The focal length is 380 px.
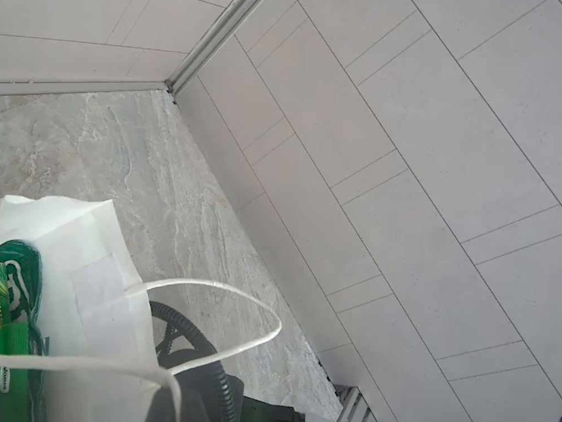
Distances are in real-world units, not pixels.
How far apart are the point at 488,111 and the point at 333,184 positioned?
0.253 meters

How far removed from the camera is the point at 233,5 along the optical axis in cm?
74.7

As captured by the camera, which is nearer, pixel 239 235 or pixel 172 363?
pixel 172 363

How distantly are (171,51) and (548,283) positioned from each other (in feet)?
2.432

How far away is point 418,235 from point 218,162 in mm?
418

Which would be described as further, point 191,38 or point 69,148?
point 191,38

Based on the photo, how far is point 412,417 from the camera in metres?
0.845

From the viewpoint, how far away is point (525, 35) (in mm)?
635

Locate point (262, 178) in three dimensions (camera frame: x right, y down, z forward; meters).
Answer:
(-0.047, -0.065, 0.837)

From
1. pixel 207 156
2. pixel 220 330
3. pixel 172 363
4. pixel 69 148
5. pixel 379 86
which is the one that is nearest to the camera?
pixel 172 363

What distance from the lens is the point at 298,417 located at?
1.189 ft

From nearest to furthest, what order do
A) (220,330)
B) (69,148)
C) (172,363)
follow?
(172,363) < (69,148) < (220,330)

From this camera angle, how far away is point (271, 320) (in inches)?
29.09

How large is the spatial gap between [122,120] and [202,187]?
0.203 m

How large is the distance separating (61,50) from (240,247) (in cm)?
47.4

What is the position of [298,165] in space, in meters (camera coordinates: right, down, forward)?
(0.026, -0.085, 0.800)

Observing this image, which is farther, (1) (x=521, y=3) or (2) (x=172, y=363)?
(1) (x=521, y=3)

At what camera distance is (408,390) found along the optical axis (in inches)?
32.83

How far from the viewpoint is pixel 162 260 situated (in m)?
0.580

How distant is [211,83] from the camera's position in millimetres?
826

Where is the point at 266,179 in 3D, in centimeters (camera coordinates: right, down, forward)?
(-3.8, -6.2, 83.4)

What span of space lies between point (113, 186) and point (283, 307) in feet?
1.341

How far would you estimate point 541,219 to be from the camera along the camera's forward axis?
2.250 ft
